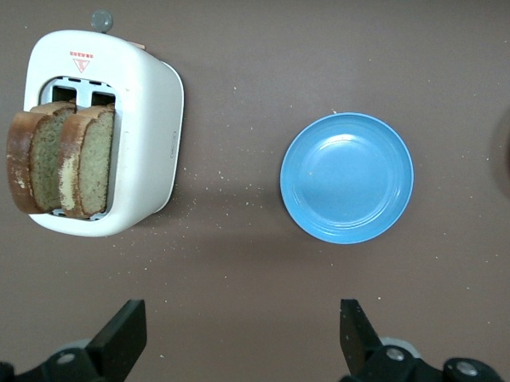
- what correction lines the end effector up with the blue plate near (348, 168)? horizontal and vertical
Give it in millimetres.
= right: 138 / up: 51
- What is the full left/right, up/down, forward/back move of the jaws toward the bread near (36, 130) in millimetres?
= left: 192 / up: 96 / forward: 132
- how far ahead along the gripper direction is the blue plate near (348, 168)
Give it in millimetres.
= 350
